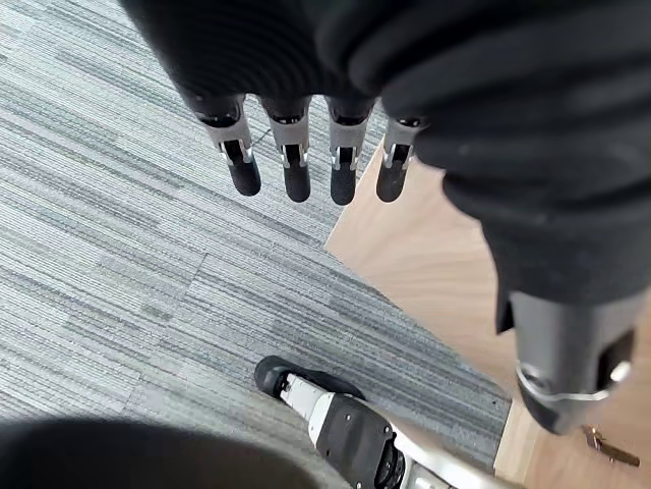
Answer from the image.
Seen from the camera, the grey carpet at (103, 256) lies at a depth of 19.6 in.
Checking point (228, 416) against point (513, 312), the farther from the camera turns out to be point (228, 416).
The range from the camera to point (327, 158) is 22.9 in.
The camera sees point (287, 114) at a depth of 4.8 in.
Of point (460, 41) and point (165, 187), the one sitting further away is point (165, 187).
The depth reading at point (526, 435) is 19.6 in.
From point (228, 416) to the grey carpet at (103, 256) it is 12.7 in.
